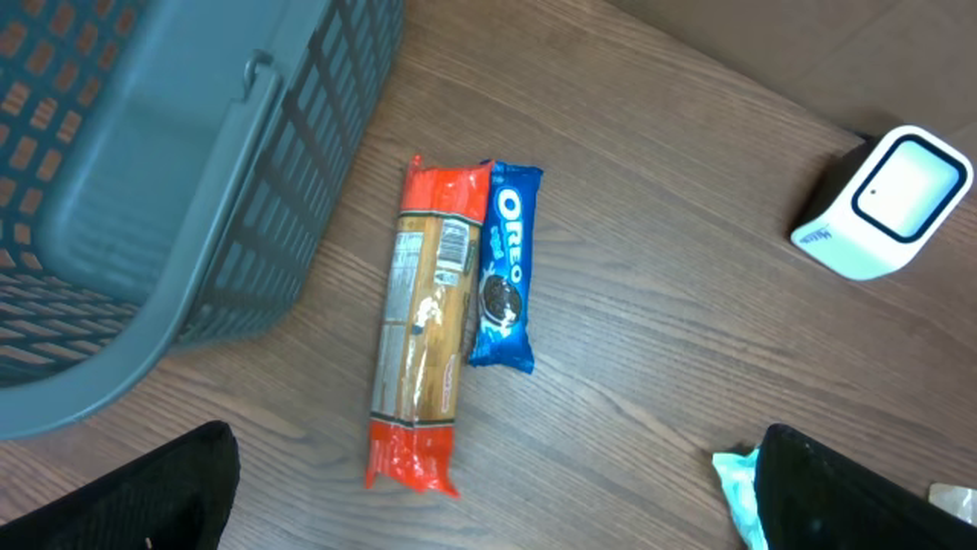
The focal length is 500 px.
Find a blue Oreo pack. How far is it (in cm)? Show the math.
Position in the image: (504, 349)
Opposite edges: (501, 365), (520, 167)
Size in pixels = √((520 - 501)² + (365 - 167)²) = 199 px
Real size ≈ 18.4 cm
Depth = focal length · real size / size in pixels = 500 · 18.4 / 199 = 46.2 cm
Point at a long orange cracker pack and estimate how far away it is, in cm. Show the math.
Position in the image: (446, 191)
Opposite edges: (410, 486), (443, 169)
Size in pixels = √((443 - 410)² + (486 - 169)²) = 319 px
Real size ≈ 27.3 cm
Depth = focal length · real size / size in pixels = 500 · 27.3 / 319 = 42.8 cm
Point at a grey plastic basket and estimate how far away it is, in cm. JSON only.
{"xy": [188, 106], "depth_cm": 47.1}
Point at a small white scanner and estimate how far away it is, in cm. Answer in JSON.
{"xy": [896, 184], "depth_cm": 44.7}
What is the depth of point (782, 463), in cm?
8.2
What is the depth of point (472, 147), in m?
0.502
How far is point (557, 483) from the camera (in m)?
0.458
